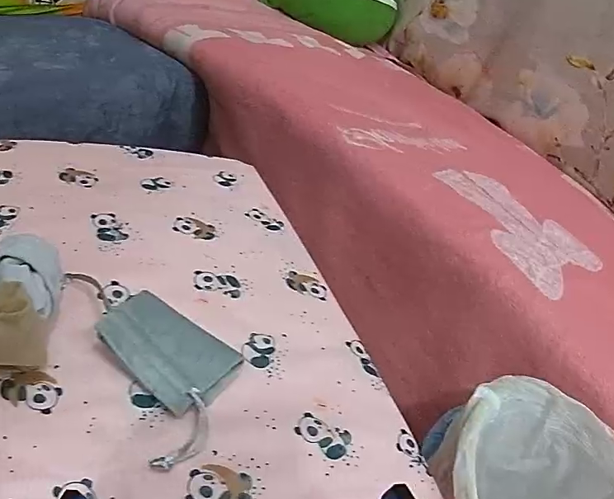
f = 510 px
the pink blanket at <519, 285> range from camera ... 49.1 centimeters.
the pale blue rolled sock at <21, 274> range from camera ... 23.7 centimeters.
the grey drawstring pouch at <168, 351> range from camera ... 27.6 centimeters.
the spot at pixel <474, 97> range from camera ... 118.8 centimeters.
